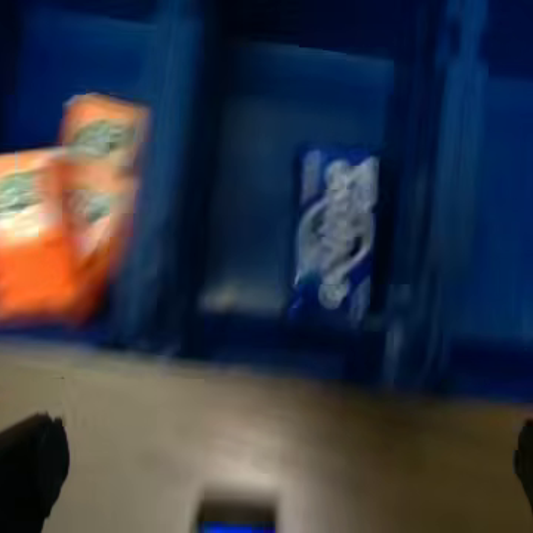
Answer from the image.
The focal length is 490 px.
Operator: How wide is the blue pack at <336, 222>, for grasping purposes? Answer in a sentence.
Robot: From the image, the width of the blue pack at <336, 222> is estimated at 3.5 centimeters.
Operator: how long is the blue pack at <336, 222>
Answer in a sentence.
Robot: Taking its longest dimension, the blue pack at <336, 222> measures about 7.5 centimeters.
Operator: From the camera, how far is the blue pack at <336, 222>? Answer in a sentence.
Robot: The distance between the lens and the blue pack at <336, 222> is 21.4 centimeters.
